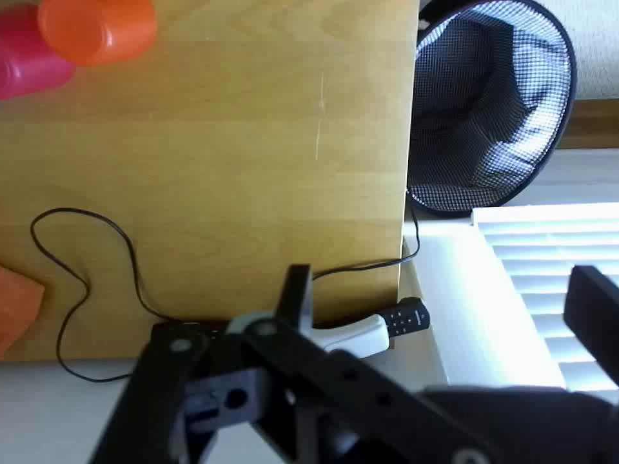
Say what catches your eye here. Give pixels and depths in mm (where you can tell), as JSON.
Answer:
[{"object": "orange cup", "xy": [97, 29], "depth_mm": 383}, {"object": "mesh bin", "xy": [492, 109]}, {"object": "pink cup", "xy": [6, 55], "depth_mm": 398}]

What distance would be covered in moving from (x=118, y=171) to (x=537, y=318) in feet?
1.90

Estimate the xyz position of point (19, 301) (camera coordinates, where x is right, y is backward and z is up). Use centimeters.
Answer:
(-35.3, -61.1, -8.5)

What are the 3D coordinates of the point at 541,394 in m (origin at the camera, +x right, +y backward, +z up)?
(0.047, -0.092, -0.033)

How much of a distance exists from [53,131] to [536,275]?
682 millimetres

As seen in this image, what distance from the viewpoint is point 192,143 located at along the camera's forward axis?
1.709 ft

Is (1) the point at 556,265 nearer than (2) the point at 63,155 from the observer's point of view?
No

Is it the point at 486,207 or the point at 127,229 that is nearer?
the point at 127,229

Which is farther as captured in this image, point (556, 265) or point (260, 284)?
point (556, 265)

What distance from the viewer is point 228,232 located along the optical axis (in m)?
0.58

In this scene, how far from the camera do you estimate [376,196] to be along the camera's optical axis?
0.55 metres

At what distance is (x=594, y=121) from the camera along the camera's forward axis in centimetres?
122.3

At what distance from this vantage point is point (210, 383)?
0.362 feet

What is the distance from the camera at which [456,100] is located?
3.134 ft

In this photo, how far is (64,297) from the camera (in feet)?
2.09

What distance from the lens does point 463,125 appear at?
962 mm

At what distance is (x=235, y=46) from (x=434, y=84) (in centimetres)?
58.6

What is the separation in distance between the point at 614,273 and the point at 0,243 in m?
0.86
